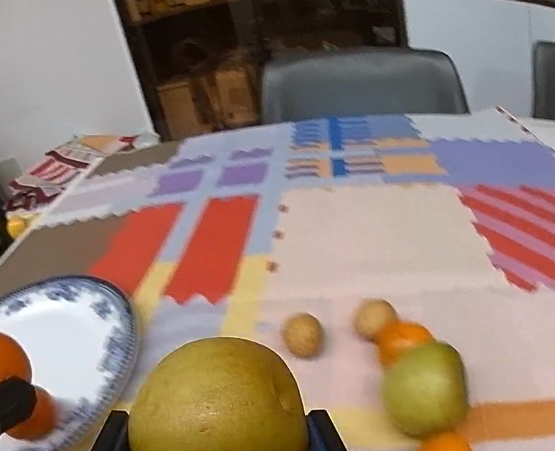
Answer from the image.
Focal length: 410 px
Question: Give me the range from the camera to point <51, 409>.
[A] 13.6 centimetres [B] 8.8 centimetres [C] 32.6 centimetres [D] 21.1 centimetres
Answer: D

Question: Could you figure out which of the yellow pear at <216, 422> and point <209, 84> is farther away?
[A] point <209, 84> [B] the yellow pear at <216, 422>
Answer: A

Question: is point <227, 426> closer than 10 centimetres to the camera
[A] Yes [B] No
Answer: A

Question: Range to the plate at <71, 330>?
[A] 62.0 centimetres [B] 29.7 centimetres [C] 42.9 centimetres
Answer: B

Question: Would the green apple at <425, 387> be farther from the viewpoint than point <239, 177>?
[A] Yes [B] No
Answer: B

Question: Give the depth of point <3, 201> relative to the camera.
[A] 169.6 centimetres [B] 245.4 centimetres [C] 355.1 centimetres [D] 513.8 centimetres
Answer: A

